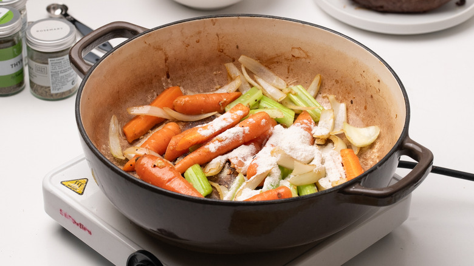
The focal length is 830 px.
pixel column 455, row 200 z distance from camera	31.2 inches
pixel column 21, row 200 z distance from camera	30.9 inches
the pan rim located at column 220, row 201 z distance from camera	23.2 inches
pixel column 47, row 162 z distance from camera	32.8 inches
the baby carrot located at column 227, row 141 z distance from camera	29.1 inches
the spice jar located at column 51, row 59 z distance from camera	33.9 inches
